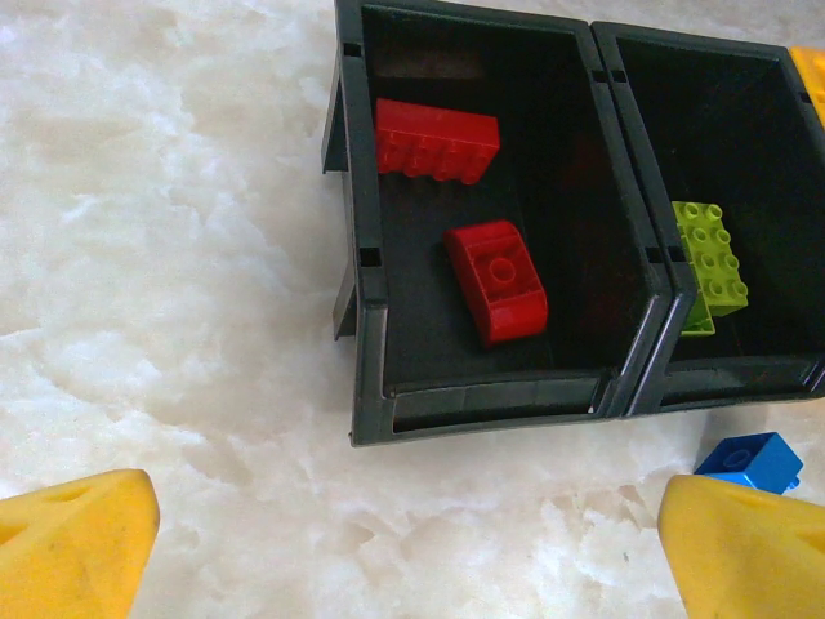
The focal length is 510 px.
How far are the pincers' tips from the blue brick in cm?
21.5

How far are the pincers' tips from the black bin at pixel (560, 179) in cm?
20.0

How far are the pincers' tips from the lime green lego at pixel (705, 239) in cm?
25.9

